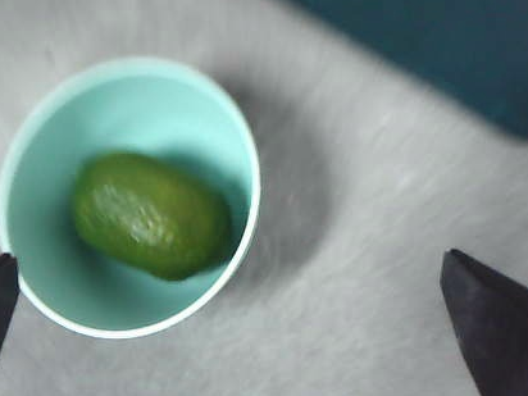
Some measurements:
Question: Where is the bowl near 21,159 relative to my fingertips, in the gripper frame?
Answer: The gripper should go 9.5cm to the left, 3.4cm down and 13.5cm forward.

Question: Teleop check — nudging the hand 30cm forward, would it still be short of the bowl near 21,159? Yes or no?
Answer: No.

